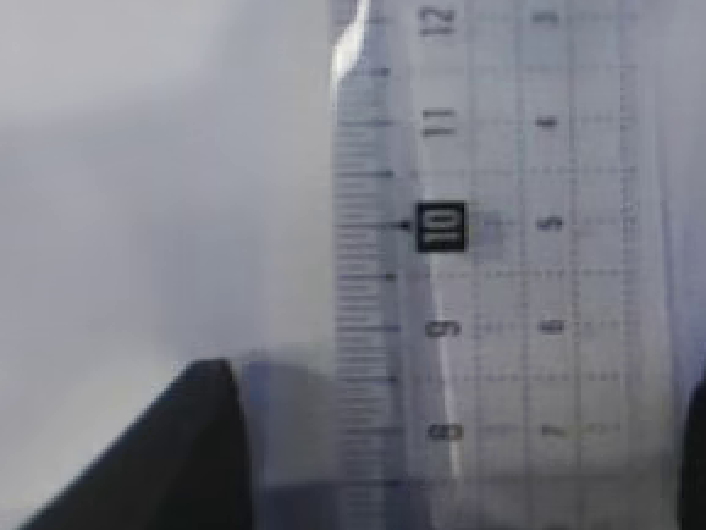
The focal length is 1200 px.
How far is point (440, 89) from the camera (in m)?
0.12
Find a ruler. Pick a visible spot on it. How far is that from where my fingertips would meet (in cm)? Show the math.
Where the fingertips would meet: pixel (457, 390), depth ≈ 12.1 cm
Ruler: pixel (499, 265), depth ≈ 12.1 cm
Ahead = object depth - fingertip depth = 12.1 - 12.1 = 0.0 cm
Right of the fingertips ≈ 0.4 cm
Down from the fingertips ≈ -1.3 cm
Straight-line distance = √(ahead² + right² + down²) = √(0.0² + 0.4² + (-1.3)²) = 1.4 cm
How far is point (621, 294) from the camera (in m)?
0.12
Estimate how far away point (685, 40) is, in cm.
12.2
